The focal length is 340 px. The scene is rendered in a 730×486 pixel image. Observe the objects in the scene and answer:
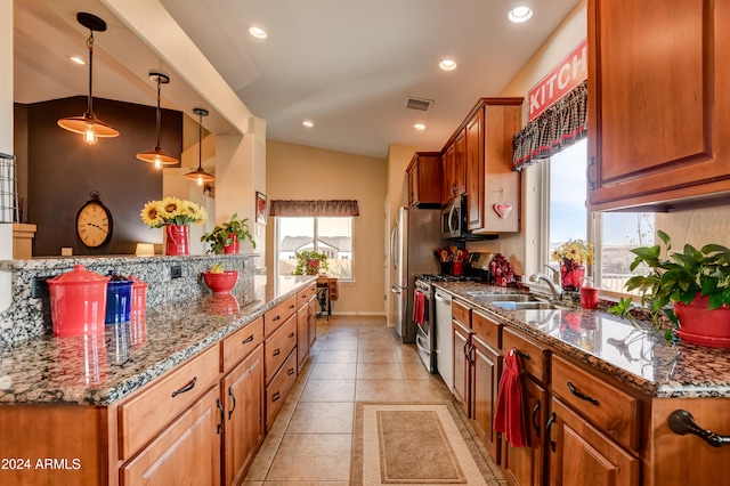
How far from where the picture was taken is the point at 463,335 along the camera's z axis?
7.90 ft

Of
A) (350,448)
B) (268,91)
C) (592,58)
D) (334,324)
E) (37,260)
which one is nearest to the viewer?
(37,260)

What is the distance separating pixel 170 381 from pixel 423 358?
9.79 feet

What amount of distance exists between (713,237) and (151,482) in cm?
206

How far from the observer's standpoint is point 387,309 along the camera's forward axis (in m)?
5.68

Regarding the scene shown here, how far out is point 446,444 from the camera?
218cm

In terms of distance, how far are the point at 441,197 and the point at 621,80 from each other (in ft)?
10.5

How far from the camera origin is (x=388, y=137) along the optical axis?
5172 millimetres

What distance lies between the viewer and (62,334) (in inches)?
48.0

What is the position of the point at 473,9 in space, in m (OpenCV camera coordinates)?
(0.70, -1.51, 2.22)

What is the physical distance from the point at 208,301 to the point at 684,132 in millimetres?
2309

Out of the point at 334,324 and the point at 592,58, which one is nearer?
the point at 592,58

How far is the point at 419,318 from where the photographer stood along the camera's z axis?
3672 mm

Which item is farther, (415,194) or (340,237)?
(340,237)

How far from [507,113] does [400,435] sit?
2.59 meters

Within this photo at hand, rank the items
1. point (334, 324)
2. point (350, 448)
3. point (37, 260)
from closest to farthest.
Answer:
point (37, 260) → point (350, 448) → point (334, 324)

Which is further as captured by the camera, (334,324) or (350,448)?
(334,324)

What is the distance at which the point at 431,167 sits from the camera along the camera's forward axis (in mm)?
4535

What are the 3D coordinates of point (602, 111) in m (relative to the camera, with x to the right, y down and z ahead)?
(0.95, -0.53, 1.38)

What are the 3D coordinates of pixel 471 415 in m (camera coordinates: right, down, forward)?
(0.69, 1.12, 2.23)

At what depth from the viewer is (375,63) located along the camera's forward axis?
10.2ft

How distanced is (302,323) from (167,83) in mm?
2320

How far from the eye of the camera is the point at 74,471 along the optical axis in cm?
80
